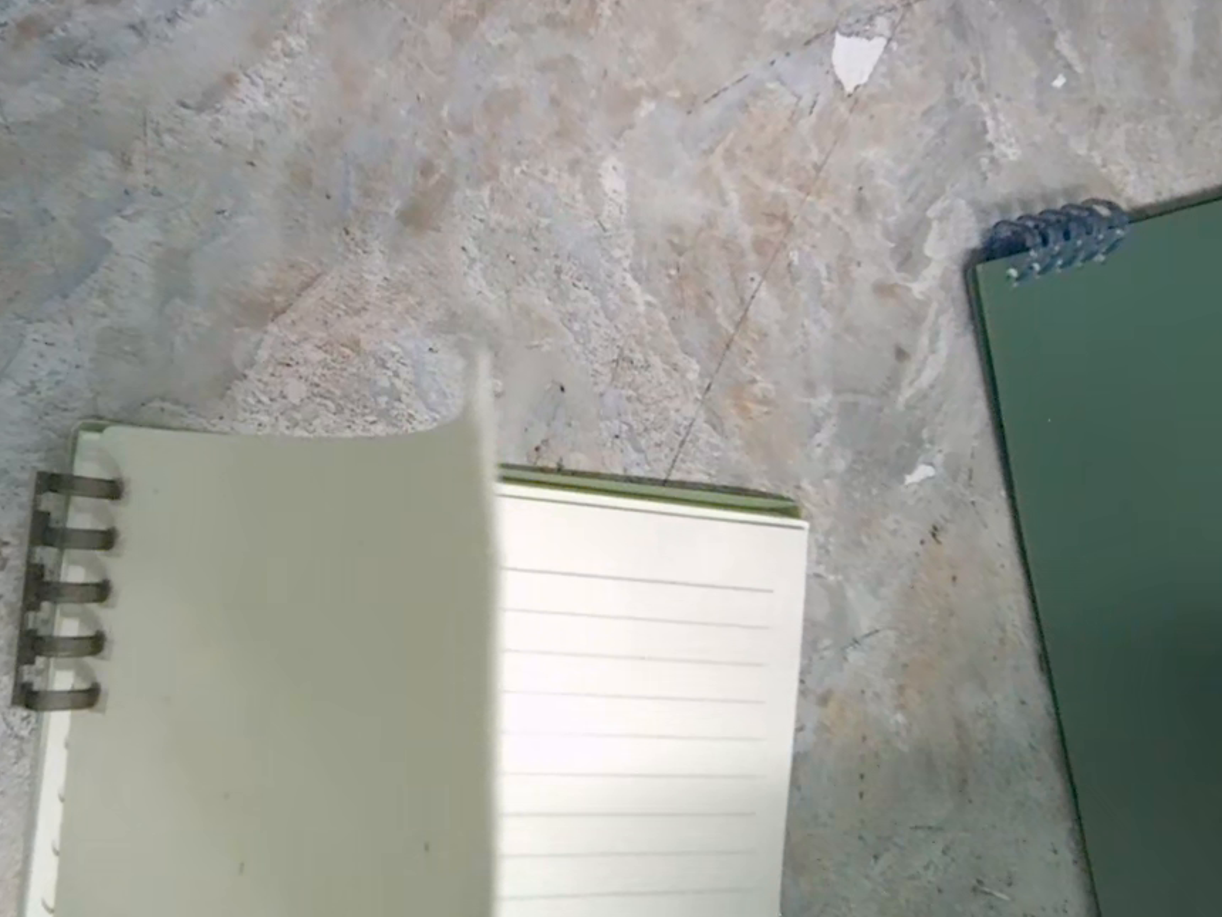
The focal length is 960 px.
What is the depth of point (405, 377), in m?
0.23
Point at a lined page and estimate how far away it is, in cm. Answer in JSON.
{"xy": [651, 619], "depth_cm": 24.3}
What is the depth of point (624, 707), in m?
0.24
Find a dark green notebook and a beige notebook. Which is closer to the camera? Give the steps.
Dark green notebook: pixel (1171, 358), depth ≈ 30.9 cm
Beige notebook: pixel (574, 779), depth ≈ 23.5 cm
Depths: 23.5 < 30.9
Closer to the camera: beige notebook
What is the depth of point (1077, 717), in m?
0.29
